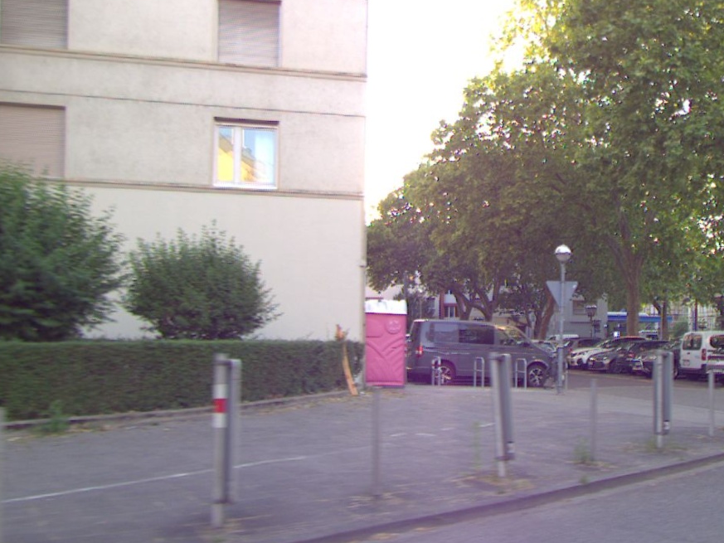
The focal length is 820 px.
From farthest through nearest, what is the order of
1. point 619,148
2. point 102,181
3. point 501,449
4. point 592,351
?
point 592,351
point 619,148
point 102,181
point 501,449

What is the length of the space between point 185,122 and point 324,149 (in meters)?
3.51

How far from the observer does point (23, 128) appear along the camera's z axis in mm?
20706

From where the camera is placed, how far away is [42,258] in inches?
455

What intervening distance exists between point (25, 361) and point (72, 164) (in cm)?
1084

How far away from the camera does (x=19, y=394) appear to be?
10.7 metres

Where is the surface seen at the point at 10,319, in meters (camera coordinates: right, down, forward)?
(-4.93, 0.67, 12.03)

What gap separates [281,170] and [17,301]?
10452mm

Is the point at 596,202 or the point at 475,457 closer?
the point at 475,457

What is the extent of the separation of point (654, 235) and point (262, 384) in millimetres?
33264

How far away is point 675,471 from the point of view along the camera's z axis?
821cm

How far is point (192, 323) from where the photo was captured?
49.5 feet

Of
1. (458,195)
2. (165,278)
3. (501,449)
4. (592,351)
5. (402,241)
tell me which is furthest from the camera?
(402,241)

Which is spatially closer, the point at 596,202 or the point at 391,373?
the point at 391,373

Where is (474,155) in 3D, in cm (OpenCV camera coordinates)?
(556, -541, 3980)

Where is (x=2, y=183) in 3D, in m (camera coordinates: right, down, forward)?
(-5.38, -1.26, 13.01)

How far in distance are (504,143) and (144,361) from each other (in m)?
32.3

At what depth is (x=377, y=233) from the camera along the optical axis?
72.6m

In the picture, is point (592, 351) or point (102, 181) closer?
point (102, 181)

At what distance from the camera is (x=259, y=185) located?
69.4 ft

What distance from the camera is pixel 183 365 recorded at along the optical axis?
12444 mm

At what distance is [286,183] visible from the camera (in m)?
21.3

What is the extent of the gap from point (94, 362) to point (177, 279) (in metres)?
3.96
